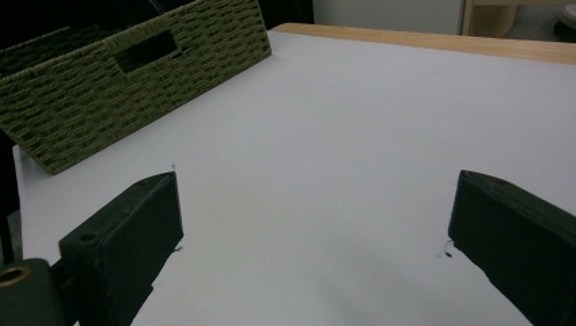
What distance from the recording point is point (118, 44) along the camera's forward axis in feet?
1.206

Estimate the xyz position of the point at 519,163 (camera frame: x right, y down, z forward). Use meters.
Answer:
(0.174, 0.001, 0.219)

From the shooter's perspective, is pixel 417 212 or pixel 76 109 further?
pixel 76 109

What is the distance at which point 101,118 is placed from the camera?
0.386 meters

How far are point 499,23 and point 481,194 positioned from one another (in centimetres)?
190.7

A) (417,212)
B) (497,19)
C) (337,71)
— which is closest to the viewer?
(417,212)

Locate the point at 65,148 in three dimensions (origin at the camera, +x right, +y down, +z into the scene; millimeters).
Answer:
(-281, -18, 372)

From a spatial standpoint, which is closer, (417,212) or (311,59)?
(417,212)

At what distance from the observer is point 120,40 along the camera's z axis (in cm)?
36.7

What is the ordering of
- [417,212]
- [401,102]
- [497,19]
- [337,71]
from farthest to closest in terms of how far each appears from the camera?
[497,19] → [337,71] → [401,102] → [417,212]

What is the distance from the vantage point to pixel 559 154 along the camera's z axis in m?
0.217

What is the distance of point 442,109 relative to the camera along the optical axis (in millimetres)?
290

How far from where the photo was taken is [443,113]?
0.934 ft

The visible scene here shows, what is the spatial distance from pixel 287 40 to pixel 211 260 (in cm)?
45.9

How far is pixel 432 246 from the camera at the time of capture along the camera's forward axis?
0.187 m

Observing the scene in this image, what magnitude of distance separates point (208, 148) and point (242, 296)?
0.620 feet

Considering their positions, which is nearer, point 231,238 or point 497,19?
point 231,238

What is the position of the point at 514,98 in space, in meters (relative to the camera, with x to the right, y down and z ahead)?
(0.214, -0.060, 0.276)

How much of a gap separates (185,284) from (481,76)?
350 millimetres

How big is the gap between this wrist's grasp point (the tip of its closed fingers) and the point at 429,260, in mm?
118

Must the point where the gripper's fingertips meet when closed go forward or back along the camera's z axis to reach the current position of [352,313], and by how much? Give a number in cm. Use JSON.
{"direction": "forward", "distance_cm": 5.6}

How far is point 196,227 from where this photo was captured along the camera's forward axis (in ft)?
0.819

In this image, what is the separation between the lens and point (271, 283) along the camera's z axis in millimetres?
195

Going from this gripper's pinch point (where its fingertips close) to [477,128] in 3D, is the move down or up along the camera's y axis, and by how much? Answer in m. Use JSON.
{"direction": "up", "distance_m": 0.037}

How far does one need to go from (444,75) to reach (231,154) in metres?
0.256

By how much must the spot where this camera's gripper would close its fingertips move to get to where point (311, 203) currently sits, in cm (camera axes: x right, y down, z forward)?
(1.1, 2.6, 12.7)

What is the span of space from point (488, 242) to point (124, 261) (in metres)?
0.092
